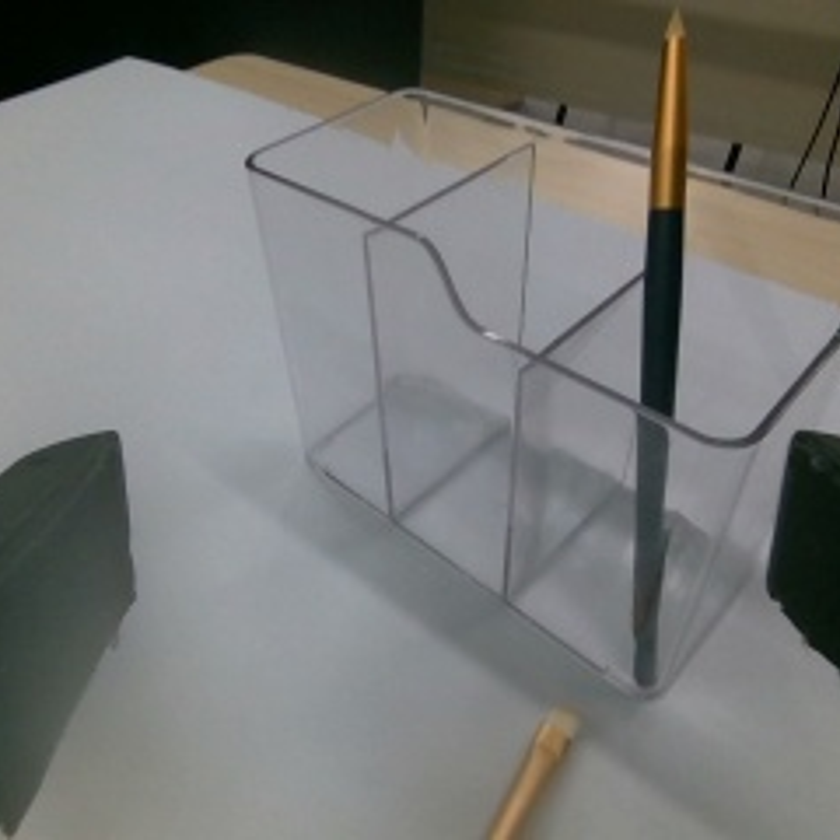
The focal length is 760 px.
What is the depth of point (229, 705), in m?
0.185
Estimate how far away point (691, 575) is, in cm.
14.7
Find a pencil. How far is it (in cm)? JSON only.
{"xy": [666, 159], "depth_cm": 15.7}
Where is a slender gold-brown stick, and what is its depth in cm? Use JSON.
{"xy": [558, 726], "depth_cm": 17.1}
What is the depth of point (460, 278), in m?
0.188
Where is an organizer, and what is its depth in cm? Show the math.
Position in the image: (449, 218)
Opposite edges: (424, 542), (598, 140)
Span in pixels = √((598 − 424)² + (542 − 140)²) = 438 px
Physical span ≈ 11.1 cm
Depth = focal length × physical span ÷ span in pixels = 760 × 11.1 ÷ 438 = 19.3 cm
